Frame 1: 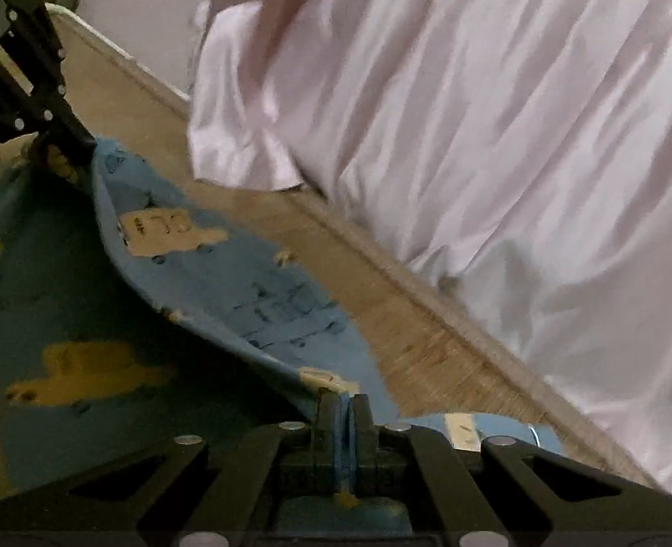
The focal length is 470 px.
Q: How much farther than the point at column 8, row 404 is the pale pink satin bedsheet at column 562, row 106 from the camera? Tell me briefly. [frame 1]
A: Roughly 25.3 centimeters.
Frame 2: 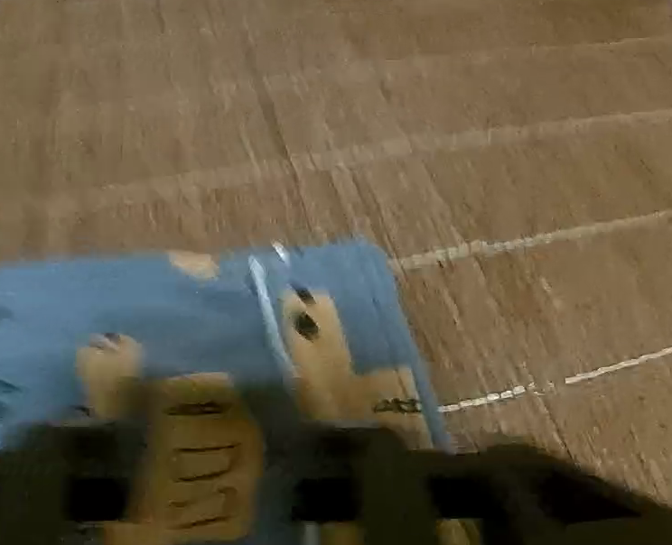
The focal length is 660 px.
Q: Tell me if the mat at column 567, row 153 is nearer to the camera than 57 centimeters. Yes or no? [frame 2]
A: Yes.
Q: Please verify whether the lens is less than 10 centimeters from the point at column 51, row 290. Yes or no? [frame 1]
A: No.
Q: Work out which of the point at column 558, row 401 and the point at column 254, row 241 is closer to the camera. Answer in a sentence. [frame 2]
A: The point at column 558, row 401 is nearer.
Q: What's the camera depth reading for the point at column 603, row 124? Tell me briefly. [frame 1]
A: About 36.9 centimeters.
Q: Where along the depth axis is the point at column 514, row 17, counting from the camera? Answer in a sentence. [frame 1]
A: It's about 44.0 centimeters away.
